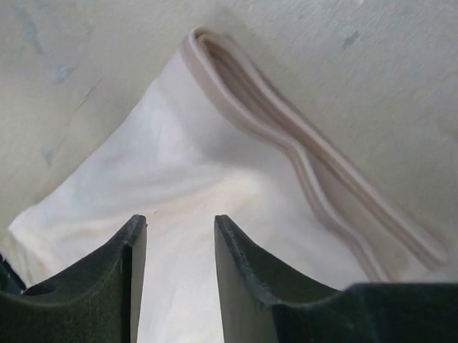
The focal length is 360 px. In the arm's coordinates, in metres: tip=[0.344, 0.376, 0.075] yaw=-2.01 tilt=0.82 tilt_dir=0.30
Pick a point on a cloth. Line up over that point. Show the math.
Cloth: pixel (214, 150)
Spot straight below the gripper: (240, 186)
Gap right in the image ≈ -0.009 m
Gap up in the image ≈ 0.020 m
Image right, in the arm's axes = (cos(yaw), sin(yaw)) = (cos(-2.01), sin(-2.01)) = (-0.425, -0.905)
Image up, in the arm's axes = (-sin(yaw), cos(yaw)) = (0.905, -0.425)
Move = gap right × image right + gap up × image up = -0.009 × (-0.425, -0.905) + 0.020 × (0.905, -0.425) = (0.022, 0.000) m
Target = tip + move = (0.344, 0.376) + (0.022, 0.000) = (0.366, 0.376) m
Distance to move = √(0.022² + 0.000²) = 0.022 m
Already lined up (within 0.02 m)? 0.022 ≥ 0.02, so no
